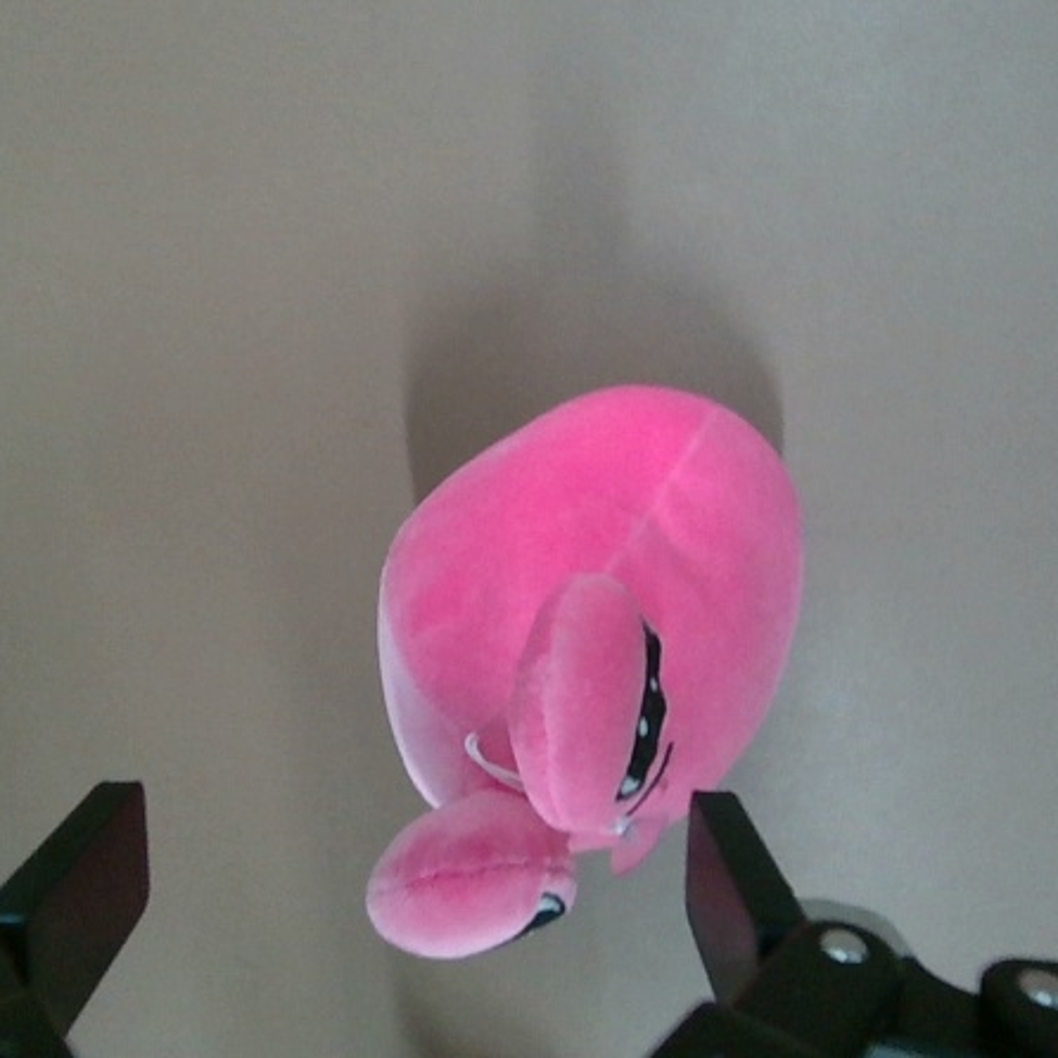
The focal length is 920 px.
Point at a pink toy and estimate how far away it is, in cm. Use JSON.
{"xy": [594, 589], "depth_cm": 22.3}
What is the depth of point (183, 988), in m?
0.553
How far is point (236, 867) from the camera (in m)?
0.514
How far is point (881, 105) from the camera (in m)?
0.324
